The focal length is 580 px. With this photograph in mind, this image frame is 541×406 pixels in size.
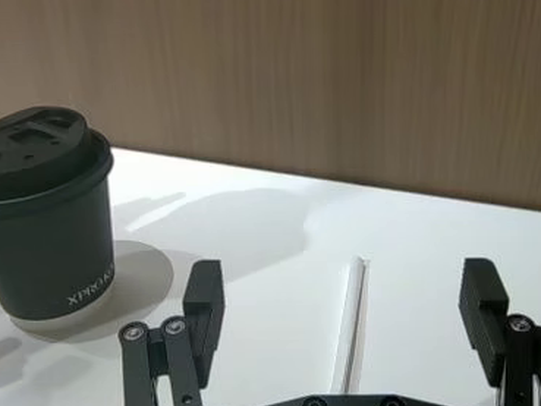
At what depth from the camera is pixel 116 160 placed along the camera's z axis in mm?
521

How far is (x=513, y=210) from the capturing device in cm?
41.5

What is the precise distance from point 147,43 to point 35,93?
5.52 inches

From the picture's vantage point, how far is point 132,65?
45.6 cm

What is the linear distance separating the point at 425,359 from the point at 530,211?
168 mm

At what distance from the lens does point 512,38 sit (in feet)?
1.136

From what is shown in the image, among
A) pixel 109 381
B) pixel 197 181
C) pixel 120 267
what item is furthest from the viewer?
pixel 197 181

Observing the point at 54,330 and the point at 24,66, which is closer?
the point at 54,330

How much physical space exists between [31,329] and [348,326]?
0.179 meters

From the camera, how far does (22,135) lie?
12.29 inches

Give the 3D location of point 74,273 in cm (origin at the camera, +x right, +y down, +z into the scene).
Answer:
(-10.6, 3.7, 32.3)

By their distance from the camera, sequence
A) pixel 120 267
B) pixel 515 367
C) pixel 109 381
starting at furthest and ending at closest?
pixel 120 267 > pixel 109 381 > pixel 515 367

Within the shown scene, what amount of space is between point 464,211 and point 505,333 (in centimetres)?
28.8

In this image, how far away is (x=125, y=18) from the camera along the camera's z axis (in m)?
0.430

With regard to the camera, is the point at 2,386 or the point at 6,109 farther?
the point at 6,109

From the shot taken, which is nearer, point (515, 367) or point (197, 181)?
point (515, 367)

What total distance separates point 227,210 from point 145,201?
68mm

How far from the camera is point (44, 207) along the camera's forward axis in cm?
28.7

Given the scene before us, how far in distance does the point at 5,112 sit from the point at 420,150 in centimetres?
38.2

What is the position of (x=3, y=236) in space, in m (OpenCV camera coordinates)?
(-0.130, 0.016, 0.292)

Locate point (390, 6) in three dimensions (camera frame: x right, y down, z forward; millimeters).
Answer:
(78, -127, 362)

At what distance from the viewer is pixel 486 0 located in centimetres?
33.9

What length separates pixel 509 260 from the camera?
1.219 ft
